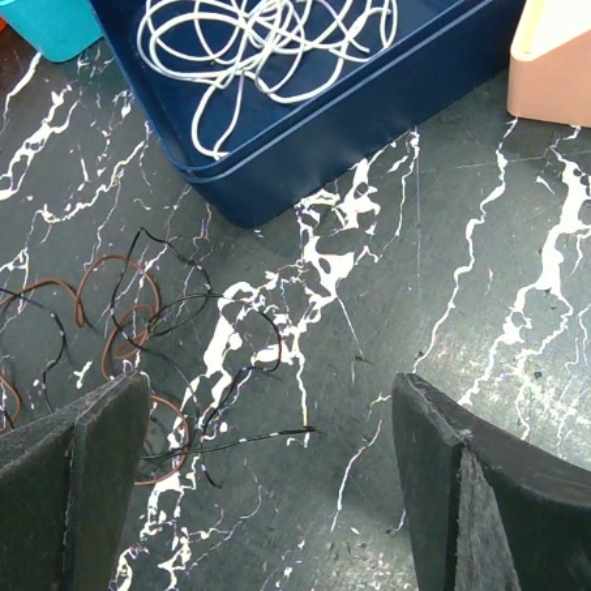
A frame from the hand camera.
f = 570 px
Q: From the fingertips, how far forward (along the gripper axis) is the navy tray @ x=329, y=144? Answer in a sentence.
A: Only counting the approach direction, the navy tray @ x=329, y=144 is forward of the fingertip plane by 152mm.
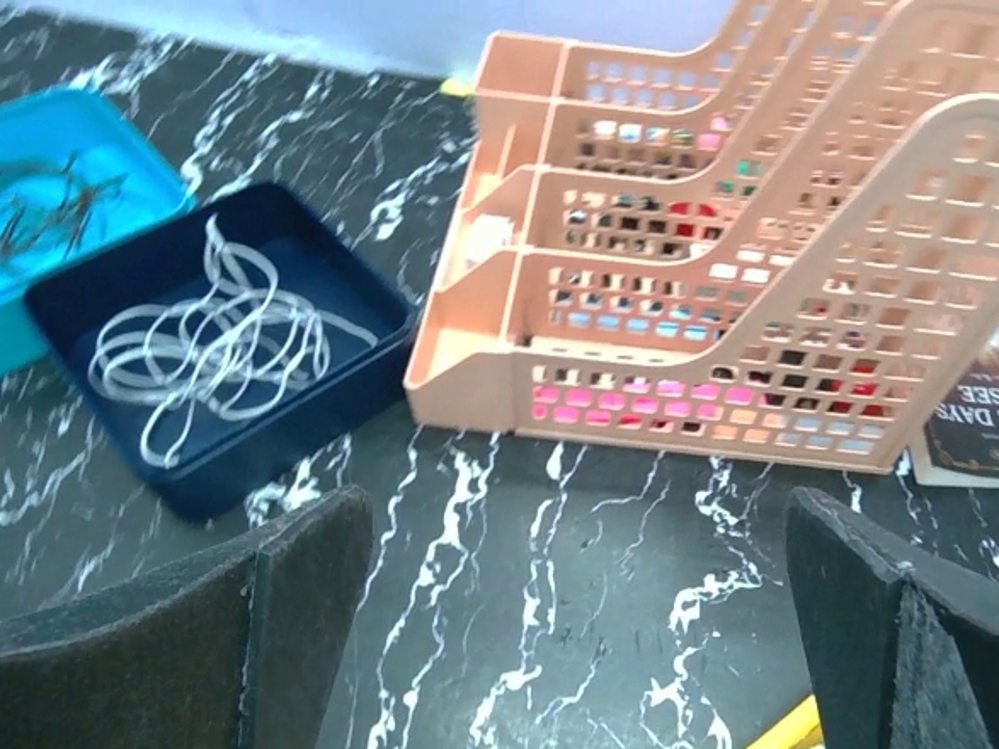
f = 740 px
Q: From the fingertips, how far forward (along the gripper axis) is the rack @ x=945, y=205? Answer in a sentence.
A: Only counting the approach direction, the rack is forward of the fingertip plane by 184mm.
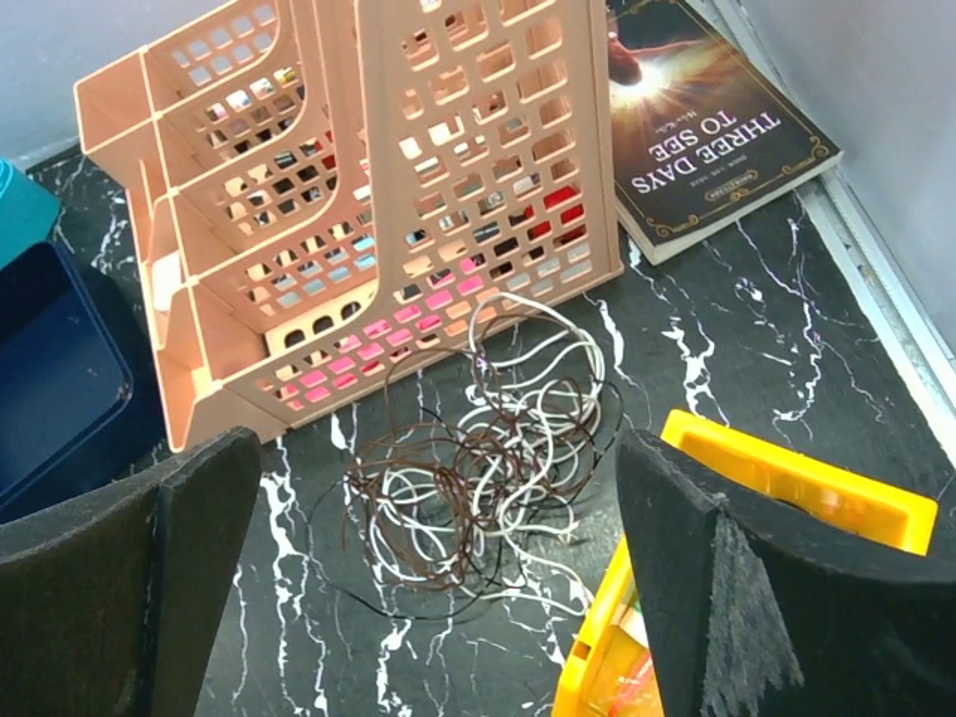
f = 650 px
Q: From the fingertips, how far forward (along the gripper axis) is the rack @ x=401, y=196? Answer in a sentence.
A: Only counting the approach direction, the rack @ x=401, y=196 is forward of the fingertip plane by 170mm.
